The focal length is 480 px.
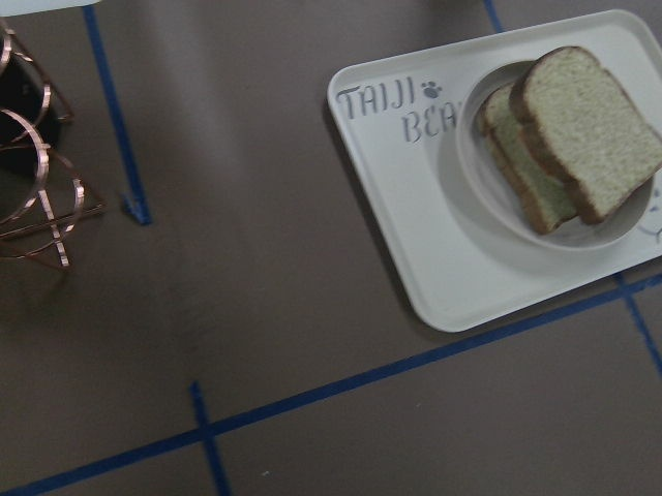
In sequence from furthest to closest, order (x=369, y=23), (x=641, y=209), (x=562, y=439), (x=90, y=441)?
(x=369, y=23) > (x=641, y=209) > (x=562, y=439) > (x=90, y=441)

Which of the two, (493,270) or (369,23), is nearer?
(493,270)

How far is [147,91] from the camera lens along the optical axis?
1.427 feet

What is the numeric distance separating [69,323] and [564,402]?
1.366 ft

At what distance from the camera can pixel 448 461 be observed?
15.41 inches

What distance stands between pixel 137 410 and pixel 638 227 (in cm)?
48.1

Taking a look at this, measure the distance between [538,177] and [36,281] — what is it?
0.44m

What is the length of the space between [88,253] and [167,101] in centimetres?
15.2

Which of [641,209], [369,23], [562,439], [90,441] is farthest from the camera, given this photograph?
[369,23]

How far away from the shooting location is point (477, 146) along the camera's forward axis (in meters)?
0.46

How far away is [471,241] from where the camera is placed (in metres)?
0.44

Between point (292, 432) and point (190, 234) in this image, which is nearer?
point (292, 432)

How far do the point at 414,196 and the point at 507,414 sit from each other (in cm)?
20.6

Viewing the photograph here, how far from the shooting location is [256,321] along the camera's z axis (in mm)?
398

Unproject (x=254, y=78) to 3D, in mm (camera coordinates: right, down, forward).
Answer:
(-72, -163, 454)

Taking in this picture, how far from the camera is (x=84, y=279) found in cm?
38.8

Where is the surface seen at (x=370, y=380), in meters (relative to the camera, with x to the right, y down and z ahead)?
(0.033, 0.108, 0.398)

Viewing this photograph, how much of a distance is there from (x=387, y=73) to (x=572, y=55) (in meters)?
0.17

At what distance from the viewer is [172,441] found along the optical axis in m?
0.37

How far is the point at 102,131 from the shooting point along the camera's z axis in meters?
0.42

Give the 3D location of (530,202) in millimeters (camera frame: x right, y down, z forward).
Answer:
(181, -45, 440)

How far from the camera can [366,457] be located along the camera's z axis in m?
0.38

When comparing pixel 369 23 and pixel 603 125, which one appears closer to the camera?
pixel 603 125
